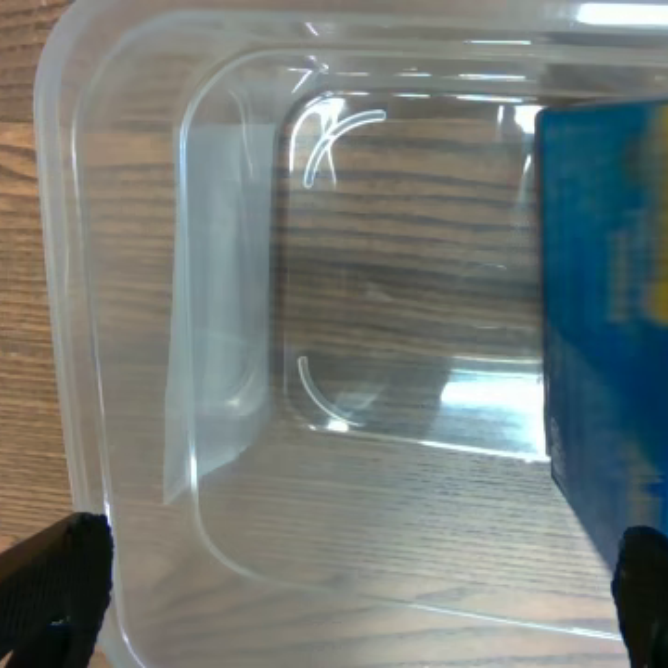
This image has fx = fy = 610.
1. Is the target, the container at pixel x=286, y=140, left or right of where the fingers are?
left
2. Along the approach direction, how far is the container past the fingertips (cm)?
11.4
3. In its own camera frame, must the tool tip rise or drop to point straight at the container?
up
